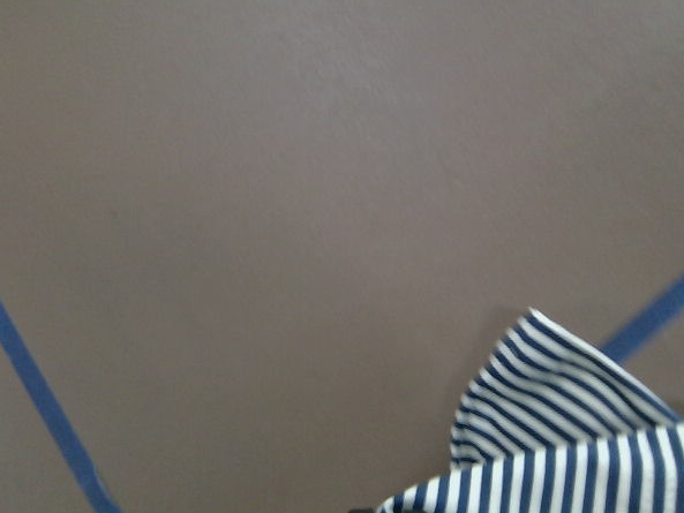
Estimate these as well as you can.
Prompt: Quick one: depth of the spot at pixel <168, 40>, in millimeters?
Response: 281

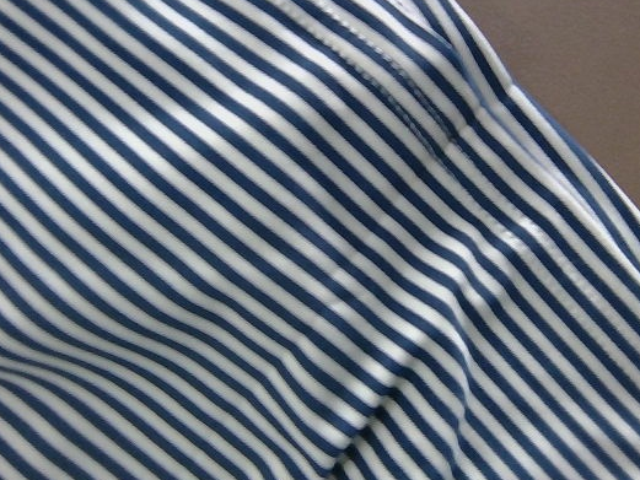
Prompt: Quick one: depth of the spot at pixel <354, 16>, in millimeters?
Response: 159

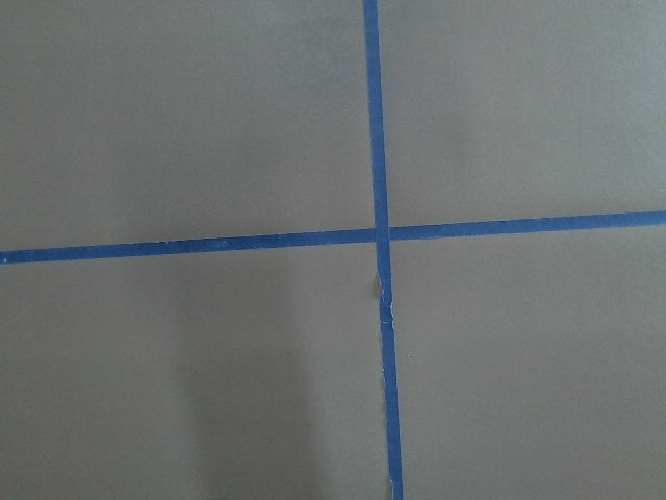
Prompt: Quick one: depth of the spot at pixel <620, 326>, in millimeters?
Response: 353

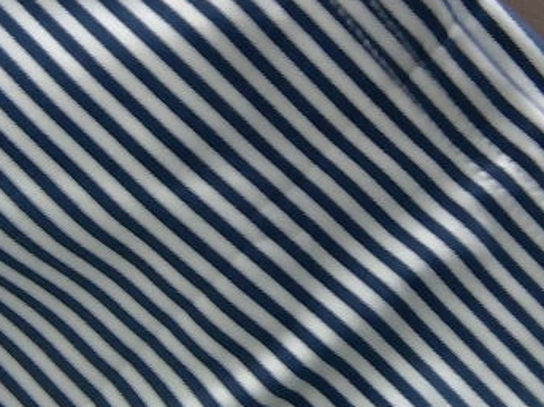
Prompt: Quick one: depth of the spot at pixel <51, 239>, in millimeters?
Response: 186

